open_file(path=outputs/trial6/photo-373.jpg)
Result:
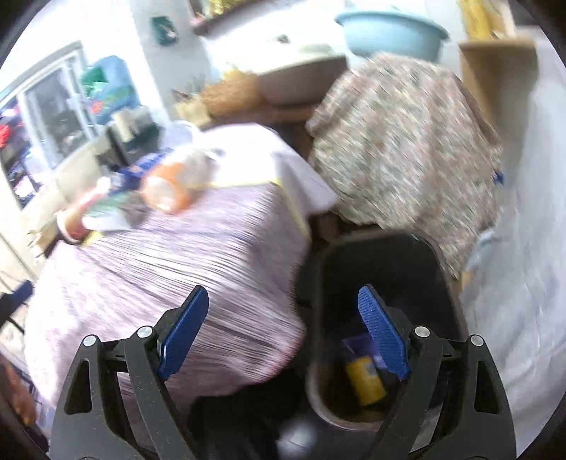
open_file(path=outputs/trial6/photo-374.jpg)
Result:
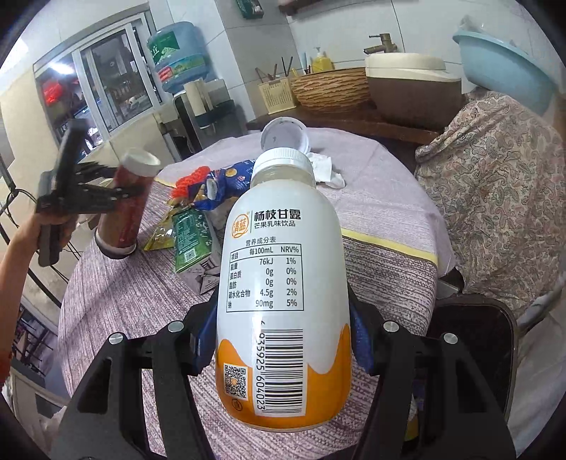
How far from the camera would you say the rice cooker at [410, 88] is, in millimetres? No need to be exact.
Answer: 351 mm
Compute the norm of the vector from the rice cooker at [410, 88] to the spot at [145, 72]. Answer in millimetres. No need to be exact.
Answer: 1400 mm
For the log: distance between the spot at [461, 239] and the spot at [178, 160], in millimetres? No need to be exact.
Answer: 1459 mm
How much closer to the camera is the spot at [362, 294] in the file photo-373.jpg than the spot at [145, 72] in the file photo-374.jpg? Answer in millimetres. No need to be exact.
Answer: 768 mm
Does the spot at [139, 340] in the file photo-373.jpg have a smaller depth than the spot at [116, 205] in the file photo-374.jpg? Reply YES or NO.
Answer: YES
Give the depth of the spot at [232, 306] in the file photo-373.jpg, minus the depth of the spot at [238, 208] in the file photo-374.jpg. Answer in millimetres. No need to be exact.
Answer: 55 mm
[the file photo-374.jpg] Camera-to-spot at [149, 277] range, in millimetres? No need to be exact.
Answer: 272 mm
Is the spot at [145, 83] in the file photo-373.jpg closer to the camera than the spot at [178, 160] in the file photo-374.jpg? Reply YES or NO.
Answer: YES
